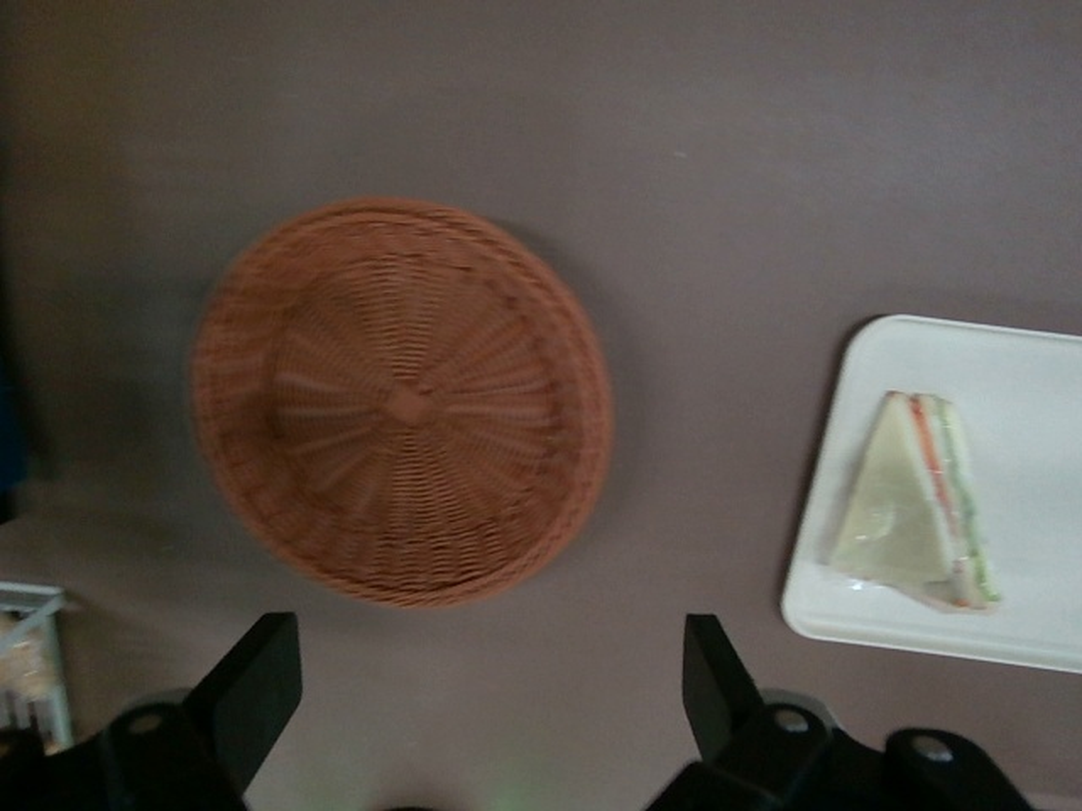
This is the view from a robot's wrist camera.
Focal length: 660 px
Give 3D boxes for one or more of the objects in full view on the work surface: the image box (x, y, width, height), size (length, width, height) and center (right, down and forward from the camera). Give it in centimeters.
- brown wicker basket: [193, 198, 419, 409], [28.2, 28.2, 5.8], [-9.7, 0.3, 47.4] cm

